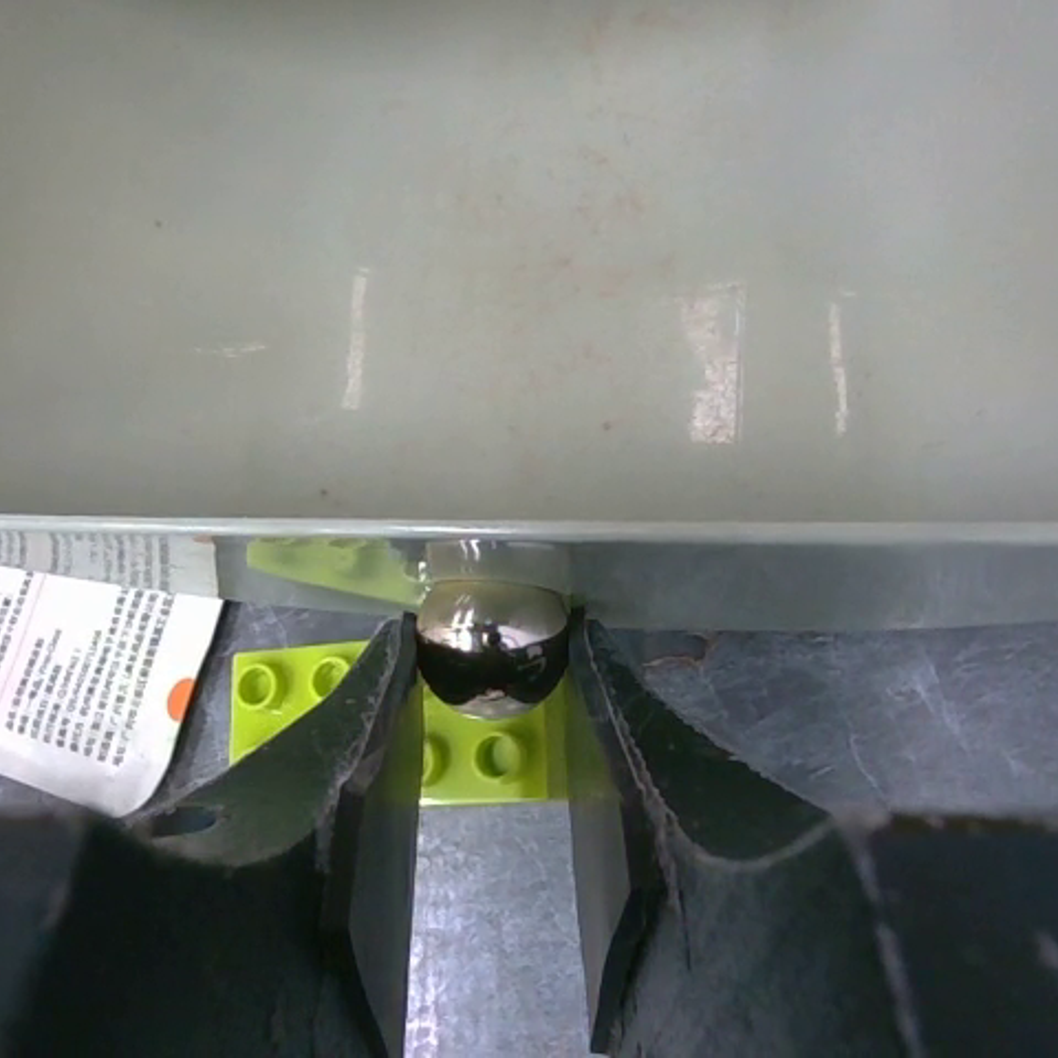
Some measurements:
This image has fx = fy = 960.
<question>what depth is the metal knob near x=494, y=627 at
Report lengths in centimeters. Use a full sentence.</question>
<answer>Relative to the camera, the metal knob near x=494, y=627 sits at a depth of 12.5 cm.</answer>
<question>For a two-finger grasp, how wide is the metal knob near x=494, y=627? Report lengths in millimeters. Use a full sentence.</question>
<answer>The metal knob near x=494, y=627 is approximately 20 mm in width.</answer>
